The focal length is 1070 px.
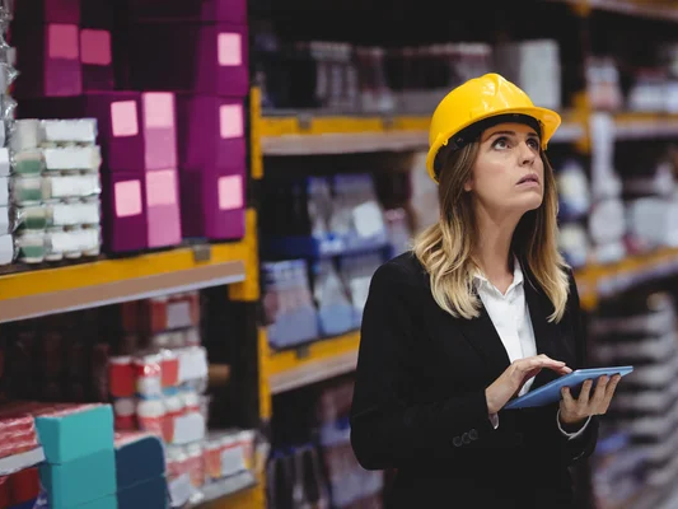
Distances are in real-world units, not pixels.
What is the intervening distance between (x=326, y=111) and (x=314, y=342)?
73 cm

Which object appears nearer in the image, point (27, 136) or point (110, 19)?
point (27, 136)

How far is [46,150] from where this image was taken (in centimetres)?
228

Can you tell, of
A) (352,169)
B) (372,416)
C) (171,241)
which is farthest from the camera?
(352,169)

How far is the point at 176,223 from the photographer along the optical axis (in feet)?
8.82

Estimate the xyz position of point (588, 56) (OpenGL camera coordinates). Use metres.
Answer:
(1.19, 0.94, -5.07)

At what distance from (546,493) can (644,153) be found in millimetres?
4784

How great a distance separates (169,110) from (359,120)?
38.4 inches

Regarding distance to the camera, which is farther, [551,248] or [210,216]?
[210,216]

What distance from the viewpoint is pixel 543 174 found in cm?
234

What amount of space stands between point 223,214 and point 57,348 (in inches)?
21.8

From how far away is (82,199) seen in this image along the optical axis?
94.0 inches

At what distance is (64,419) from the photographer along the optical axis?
2.27 m

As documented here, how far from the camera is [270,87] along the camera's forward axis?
345cm

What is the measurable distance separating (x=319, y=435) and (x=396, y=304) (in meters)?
1.55

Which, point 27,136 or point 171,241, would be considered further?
point 171,241

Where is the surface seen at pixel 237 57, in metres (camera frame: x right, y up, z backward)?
(-0.27, 0.53, -2.86)

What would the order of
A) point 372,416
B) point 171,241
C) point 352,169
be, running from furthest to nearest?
point 352,169 → point 171,241 → point 372,416

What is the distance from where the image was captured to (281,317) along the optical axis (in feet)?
10.5

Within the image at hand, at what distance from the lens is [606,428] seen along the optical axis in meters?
5.58

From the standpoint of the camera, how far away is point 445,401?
2.11m

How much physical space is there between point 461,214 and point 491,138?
0.56ft

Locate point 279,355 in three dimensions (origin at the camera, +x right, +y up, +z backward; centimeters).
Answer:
(-18, -30, -313)
